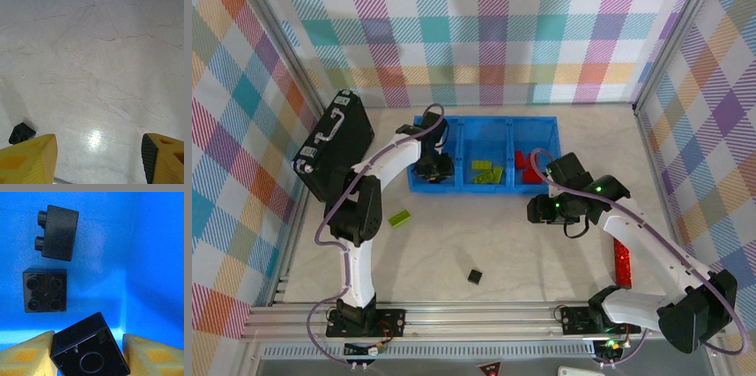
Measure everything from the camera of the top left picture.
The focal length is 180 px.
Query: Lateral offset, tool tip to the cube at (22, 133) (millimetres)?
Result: left by 121 mm
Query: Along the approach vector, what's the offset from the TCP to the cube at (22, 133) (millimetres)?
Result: ~148 mm
